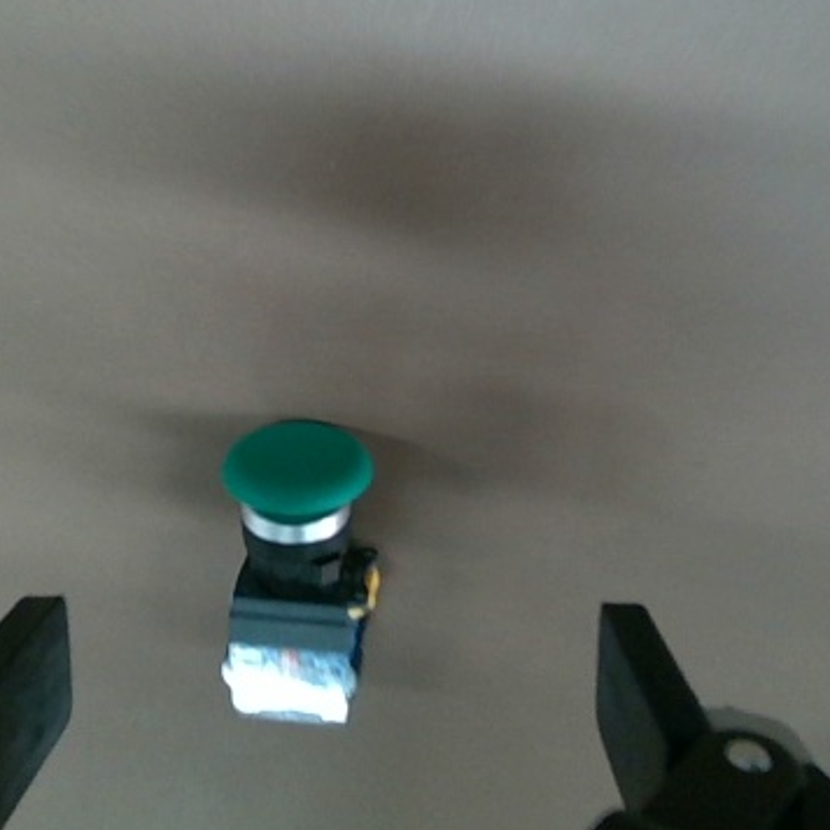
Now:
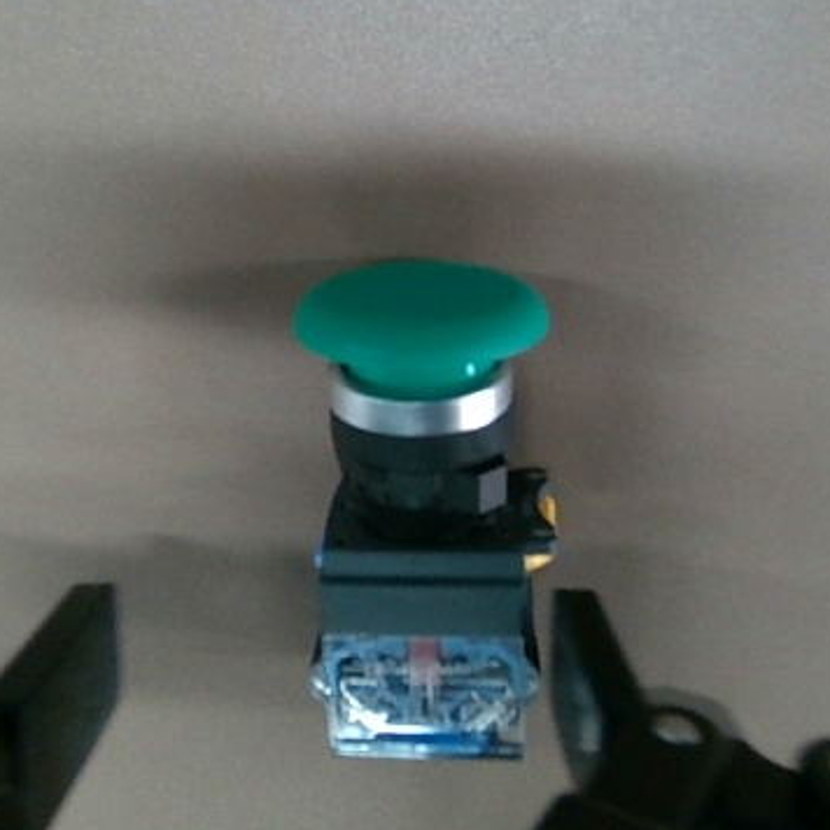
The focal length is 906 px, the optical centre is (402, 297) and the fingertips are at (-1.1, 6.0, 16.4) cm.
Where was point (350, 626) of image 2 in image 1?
[247, 641]
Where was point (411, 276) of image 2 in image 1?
[295, 439]
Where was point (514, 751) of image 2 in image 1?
[345, 720]
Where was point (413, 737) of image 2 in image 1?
[284, 708]
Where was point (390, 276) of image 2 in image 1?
[281, 441]
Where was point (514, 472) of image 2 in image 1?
[357, 550]
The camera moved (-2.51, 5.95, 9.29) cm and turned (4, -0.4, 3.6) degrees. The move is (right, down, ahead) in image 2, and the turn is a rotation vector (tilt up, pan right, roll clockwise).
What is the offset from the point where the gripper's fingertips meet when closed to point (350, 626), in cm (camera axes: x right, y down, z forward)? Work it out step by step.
In image 1: (247, 641)
Lens distortion: small
Corrected for the turn = (247, 641) rotated by (-4, 0.4, -3.6) degrees = (273, 724)
Parallax in y = 724 - 626 = 98 px
Pixels from centre = 724 - 297 = 427 px
Depth = (focal length × move down - pixels from centre × move ahead) / parallax = (906 × 5.95 - 427 × 9.29) / 98 = (5390.7 - 3966.83) / 98 = 1423.87 / 98 = 14.5 cm
Right of the camera = (x - centre x) × depth / focal length = (350 - 402) × 14.5 / 906 = -0.8 cm
Down from the camera = (y - centre y) × depth / focal length = (626 - 297) × 14.5 / 906 = 5.3 cm
Offset = (right, down, depth) - fingertips = (-0.8, 5.3, 14.5) - (-1.1, 6.0, 16.4) = (0.3, -0.7, -1.9) cm
If I closed now, would that point be between the fingertips? yes
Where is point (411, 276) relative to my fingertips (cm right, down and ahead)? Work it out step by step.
In image 1: (295, 439)
Lens distortion: small
Corrected for the turn = (295, 439) rotated by (-4, 0.4, -3.6) degrees = (311, 511)
Parallax in y = 511 - 276 = 235 px
Pixels from centre = 511 - 297 = 214 px
Depth = (focal length × move down - pixels from centre × move ahead) / parallax = (906 × 5.95 - 214 × 9.29) / 235 = (5390.7 - 1988.06) / 235 = 3402.64 / 235 = 14.5 cm
Right of the camera = (x - centre x) × depth / focal length = (411 - 402) × 14.5 / 906 = 0.1 cm
Down from the camera = (y - centre y) × depth / focal length = (276 - 297) × 14.5 / 906 = -0.3 cm
Offset = (right, down, depth) - fingertips = (0.1, -0.3, 14.5) - (-1.1, 6.0, 16.4) = (1.2, -6.3, -1.9) cm
If I closed now, would that point be between the fingertips? no
